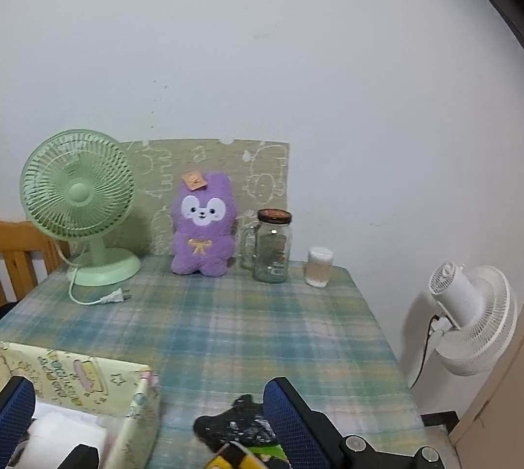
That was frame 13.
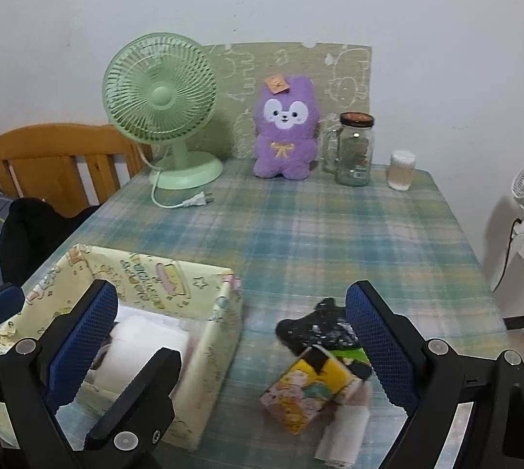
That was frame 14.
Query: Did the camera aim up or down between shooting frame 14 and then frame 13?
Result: up
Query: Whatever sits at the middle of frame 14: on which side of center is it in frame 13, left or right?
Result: left
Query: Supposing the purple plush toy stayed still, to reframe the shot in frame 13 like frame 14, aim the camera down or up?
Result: down
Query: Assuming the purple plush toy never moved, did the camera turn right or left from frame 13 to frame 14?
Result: left
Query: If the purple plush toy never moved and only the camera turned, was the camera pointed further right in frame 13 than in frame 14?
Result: yes
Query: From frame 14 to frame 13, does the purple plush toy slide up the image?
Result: no
